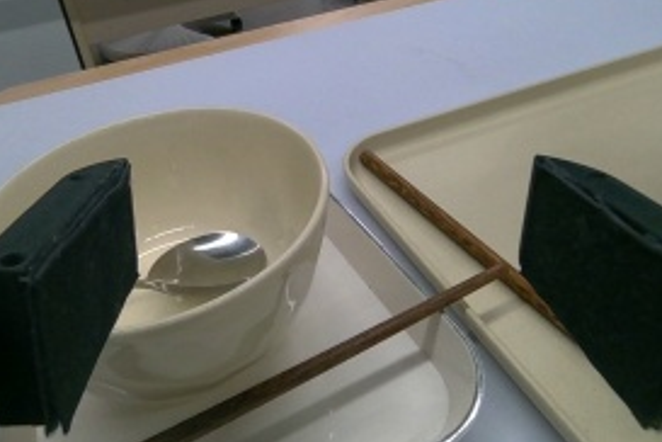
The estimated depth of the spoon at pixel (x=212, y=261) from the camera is 20.4 centimeters.
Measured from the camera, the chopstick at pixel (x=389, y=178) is 27.2 centimeters away.
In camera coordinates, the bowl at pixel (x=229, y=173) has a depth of 23.0 centimeters.
